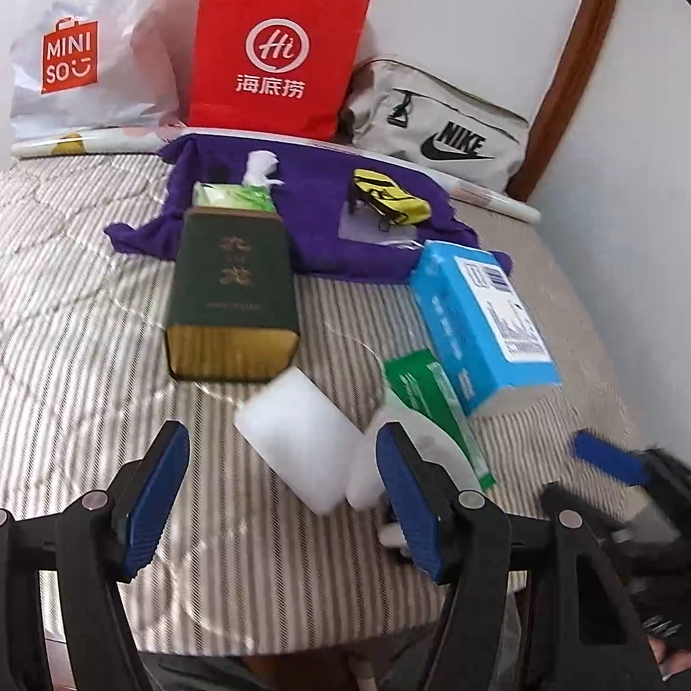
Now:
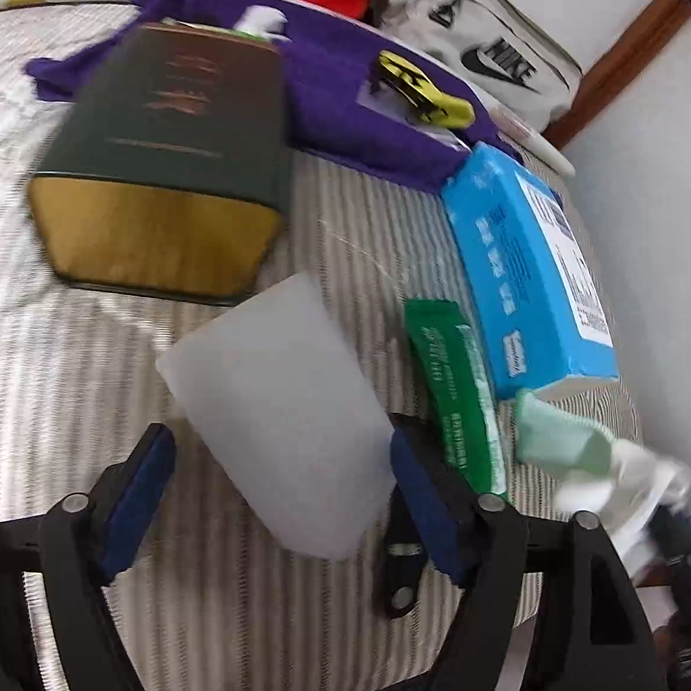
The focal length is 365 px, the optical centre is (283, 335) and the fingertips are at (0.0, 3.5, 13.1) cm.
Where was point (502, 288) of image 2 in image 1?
[452, 342]
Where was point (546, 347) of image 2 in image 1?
[483, 377]
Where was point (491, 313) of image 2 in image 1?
[448, 359]
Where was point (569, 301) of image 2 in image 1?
[497, 341]
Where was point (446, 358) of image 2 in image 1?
[420, 392]
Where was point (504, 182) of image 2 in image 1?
[445, 268]
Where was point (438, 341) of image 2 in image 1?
[412, 382]
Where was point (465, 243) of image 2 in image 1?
[428, 315]
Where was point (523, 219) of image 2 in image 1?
[459, 292]
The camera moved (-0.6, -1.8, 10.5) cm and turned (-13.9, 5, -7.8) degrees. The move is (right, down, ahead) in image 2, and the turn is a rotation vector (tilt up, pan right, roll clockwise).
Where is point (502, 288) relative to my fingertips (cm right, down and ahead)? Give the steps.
In image 1: (452, 342)
Lens distortion: too large to triangulate
Depth ≈ 17.6 cm
Right of the camera ≈ 12.3 cm
Down from the camera ≈ -2.6 cm
From the fingertips = (right, down, depth) - fingertips = (12.3, -2.6, 17.6) - (0.0, 3.5, 13.1) = (12.3, -6.1, 4.5) cm
Would the fingertips close on that exact spot? no
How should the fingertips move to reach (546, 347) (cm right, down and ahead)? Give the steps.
In image 1: (483, 377)
Lens distortion: too large to triangulate
Depth ≈ 14.4 cm
Right of the camera ≈ 12.9 cm
Down from the camera ≈ 0.6 cm
From the fingertips = (right, down, depth) - fingertips = (12.9, 0.6, 14.4) - (0.0, 3.5, 13.1) = (12.9, -2.9, 1.3) cm
Would the fingertips close on that exact spot? no
